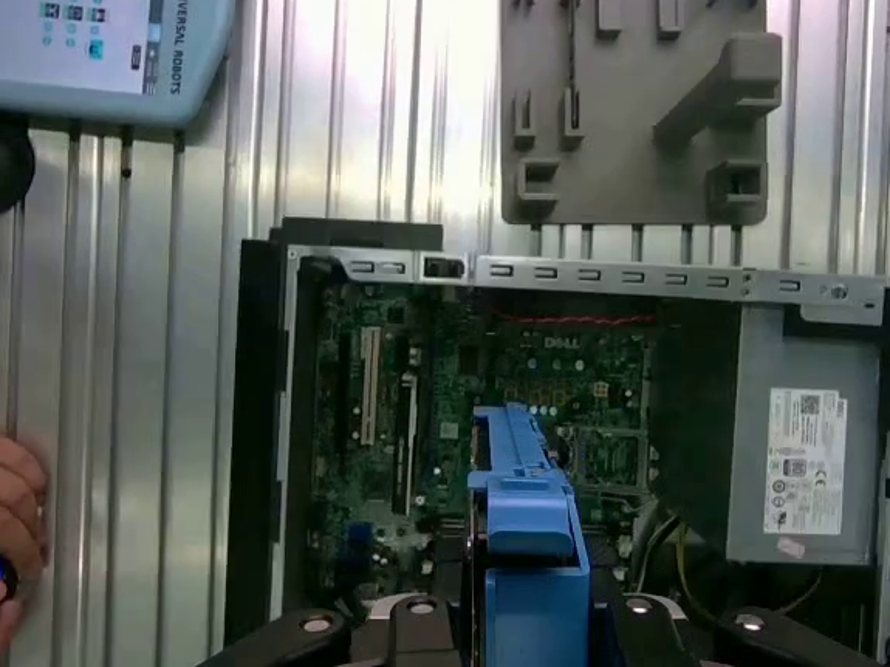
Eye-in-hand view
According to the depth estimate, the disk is 12.8 centimetres from the camera.
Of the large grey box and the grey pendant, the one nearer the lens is the large grey box.
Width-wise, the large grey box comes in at 14.8 centimetres.
